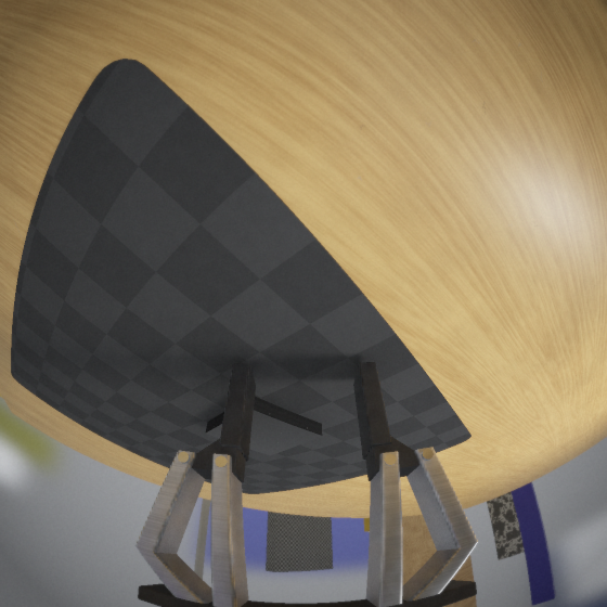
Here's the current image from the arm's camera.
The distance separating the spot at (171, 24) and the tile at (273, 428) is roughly 19.3 cm.
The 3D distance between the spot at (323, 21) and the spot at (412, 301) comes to 10.3 cm.
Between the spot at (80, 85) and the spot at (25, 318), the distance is 14.3 cm.
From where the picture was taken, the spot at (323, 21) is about 4.8 cm away.
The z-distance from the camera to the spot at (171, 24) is 4.5 cm.
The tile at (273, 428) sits 16.1 cm from the camera.
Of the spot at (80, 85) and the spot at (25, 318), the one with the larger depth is the spot at (25, 318).
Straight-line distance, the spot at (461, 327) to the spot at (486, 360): 4.1 cm.
